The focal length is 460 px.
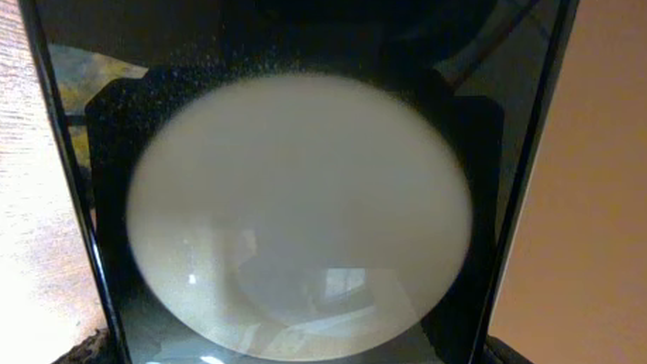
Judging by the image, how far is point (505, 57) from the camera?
2.57 inches

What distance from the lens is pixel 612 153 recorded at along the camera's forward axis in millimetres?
807

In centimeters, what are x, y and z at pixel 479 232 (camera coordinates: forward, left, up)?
(7.8, -2.6, -0.8)

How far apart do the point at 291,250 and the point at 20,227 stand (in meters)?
0.200

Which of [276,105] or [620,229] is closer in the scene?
[276,105]

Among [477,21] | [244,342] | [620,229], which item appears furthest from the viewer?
[620,229]

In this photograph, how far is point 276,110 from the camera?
67 millimetres

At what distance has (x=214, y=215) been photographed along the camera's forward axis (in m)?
0.074

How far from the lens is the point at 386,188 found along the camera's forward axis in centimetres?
7.4

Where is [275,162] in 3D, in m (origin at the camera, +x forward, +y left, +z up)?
(0.071, 0.007, 0.003)

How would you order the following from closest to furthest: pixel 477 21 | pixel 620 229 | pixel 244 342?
pixel 477 21 < pixel 244 342 < pixel 620 229

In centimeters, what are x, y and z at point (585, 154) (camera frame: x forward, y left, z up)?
(81.9, -46.1, 4.8)

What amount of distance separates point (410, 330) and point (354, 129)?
0.042 m

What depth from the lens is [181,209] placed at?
0.241ft

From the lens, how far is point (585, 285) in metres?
0.812

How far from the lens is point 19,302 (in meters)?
0.250

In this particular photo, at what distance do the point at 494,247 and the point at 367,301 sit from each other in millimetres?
24

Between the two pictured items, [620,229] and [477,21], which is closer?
[477,21]

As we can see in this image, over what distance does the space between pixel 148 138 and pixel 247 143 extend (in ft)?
0.049

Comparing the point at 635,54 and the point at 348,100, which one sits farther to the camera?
the point at 635,54

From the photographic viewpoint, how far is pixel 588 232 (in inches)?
31.93
